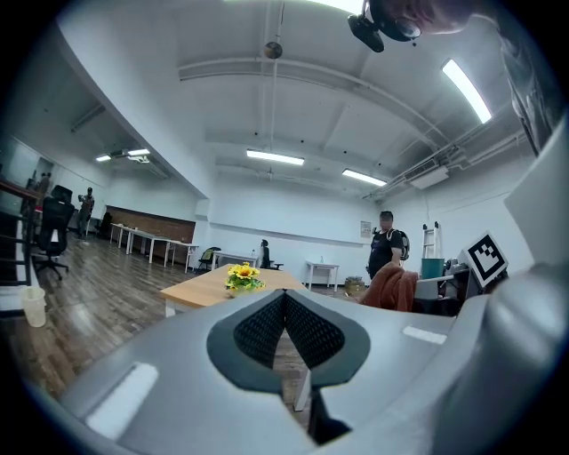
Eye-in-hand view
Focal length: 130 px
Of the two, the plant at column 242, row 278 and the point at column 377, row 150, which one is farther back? The point at column 377, row 150
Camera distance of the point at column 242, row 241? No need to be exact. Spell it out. Three hundred seventy-eight centimetres
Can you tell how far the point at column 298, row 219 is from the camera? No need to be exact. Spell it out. Three hundred ninety-six centimetres
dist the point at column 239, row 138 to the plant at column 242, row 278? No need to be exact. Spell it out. Three hundred twenty-six centimetres
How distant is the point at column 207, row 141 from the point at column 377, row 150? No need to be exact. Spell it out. Four hundred nine centimetres
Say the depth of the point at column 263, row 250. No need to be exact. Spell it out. Three hundred nineteen centimetres
